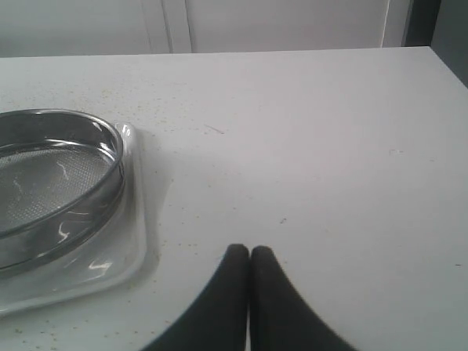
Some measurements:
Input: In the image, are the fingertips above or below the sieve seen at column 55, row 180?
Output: below
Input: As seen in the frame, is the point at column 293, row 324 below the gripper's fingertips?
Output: yes
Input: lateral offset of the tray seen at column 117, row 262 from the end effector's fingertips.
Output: left 10.7 centimeters
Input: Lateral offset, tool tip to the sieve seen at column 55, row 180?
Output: left 19.3 centimeters
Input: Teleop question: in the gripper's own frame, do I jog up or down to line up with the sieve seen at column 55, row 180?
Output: down
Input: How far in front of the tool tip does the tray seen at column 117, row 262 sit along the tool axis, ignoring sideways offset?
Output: 17.6 centimeters
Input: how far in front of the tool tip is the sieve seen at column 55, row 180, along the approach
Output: 26.8 centimeters
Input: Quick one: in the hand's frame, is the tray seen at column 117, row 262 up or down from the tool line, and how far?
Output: down 11.1 centimeters
